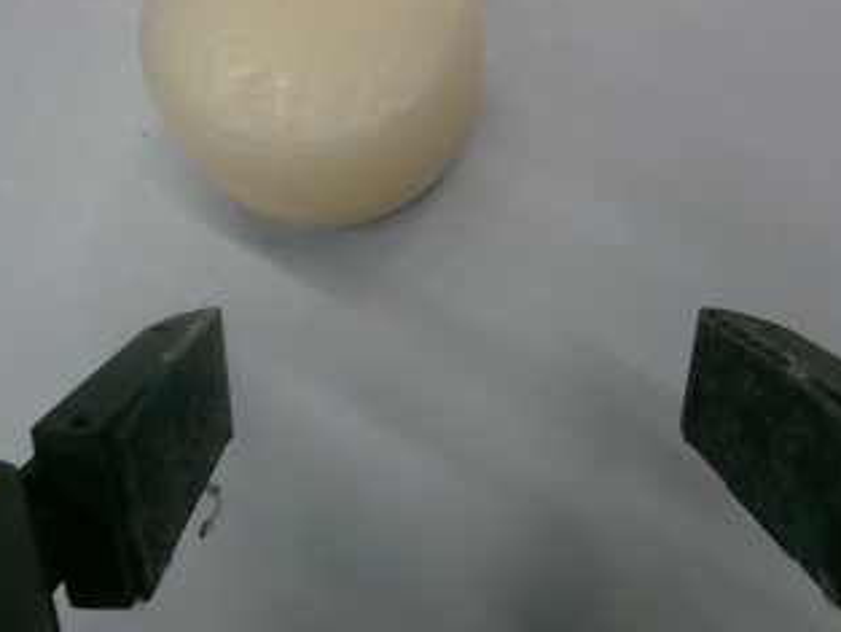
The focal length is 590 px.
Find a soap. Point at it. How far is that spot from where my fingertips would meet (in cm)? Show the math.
Where the fingertips would meet: at (456, 343), depth ≈ 11.2 cm
Soap: at (313, 95), depth ≈ 9.8 cm
Ahead = object depth − fingertip depth = 9.8 − 11.2 = -1.4 cm
Right of the fingertips ≈ -2.5 cm
Down from the fingertips ≈ -4.2 cm
Distance = √(ahead² + right² + down²) = √((-1.4)² + (-2.5)² + (-4.2)²) = 5.1 cm
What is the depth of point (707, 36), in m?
0.129
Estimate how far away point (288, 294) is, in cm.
12.9
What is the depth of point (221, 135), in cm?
10.0
